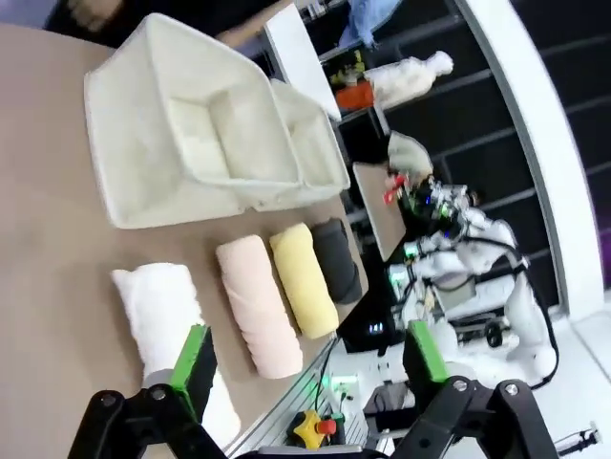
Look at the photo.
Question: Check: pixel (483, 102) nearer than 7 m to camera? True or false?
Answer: true

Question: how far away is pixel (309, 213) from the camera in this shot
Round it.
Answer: 0.9 m

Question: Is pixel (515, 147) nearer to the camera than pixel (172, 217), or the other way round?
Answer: pixel (172, 217)

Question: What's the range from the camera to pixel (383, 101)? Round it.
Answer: 3.1 m

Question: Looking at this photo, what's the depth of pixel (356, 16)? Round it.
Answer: 1.9 m

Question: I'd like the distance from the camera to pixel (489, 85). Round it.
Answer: 3.3 m

